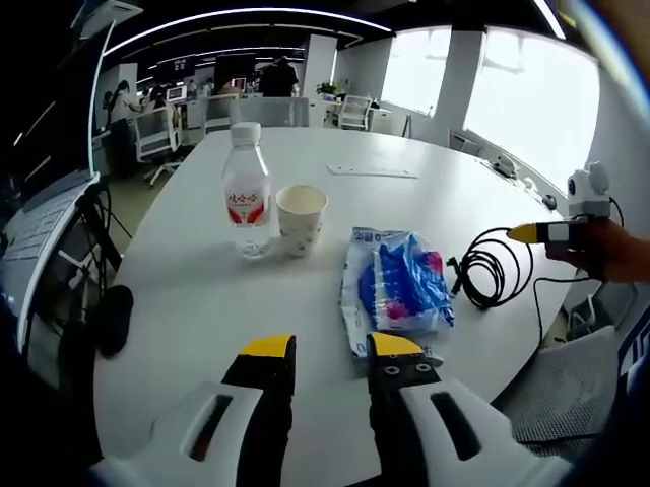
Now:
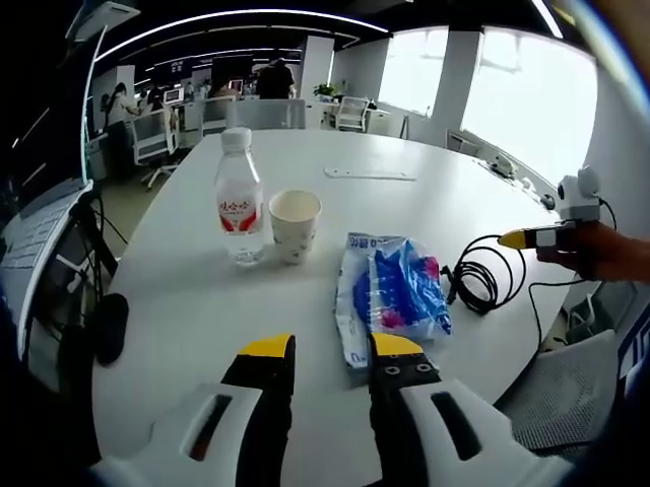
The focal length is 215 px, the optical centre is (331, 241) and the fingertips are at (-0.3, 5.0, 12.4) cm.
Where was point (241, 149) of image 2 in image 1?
[250, 143]
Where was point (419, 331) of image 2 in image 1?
[424, 322]
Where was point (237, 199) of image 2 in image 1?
[245, 191]
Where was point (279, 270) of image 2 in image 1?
[285, 263]
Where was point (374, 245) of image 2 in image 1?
[378, 239]
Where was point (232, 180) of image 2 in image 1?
[240, 173]
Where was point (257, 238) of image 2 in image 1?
[263, 232]
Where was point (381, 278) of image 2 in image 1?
[385, 271]
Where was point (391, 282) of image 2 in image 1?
[395, 275]
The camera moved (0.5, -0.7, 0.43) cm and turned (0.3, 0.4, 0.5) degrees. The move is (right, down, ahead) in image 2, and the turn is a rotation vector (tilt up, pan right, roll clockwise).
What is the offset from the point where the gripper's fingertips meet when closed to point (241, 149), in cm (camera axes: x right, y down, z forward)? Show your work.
Match in image 1: (250, 143)
Lens distortion: too large to triangulate
Depth ≈ 18.8 cm
Right of the camera ≈ -9.0 cm
Down from the camera ≈ -9.3 cm
From the fingertips = (right, down, depth) − fingertips = (-9.0, -9.3, 18.8) − (-0.3, 5.0, 12.4) = (-8.7, -14.3, 6.4) cm
Would closing now pinch that exact spot? no
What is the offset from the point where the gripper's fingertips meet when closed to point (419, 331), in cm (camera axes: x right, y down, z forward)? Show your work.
Match in image 1: (424, 322)
Lens distortion: too large to triangulate
Depth ≈ 19.7 cm
Right of the camera ≈ 9.2 cm
Down from the camera ≈ 9.3 cm
From the fingertips = (right, down, depth) − fingertips = (9.2, 9.3, 19.7) − (-0.3, 5.0, 12.4) = (9.5, 4.3, 7.3) cm
Would closing now pinch that exact spot? no
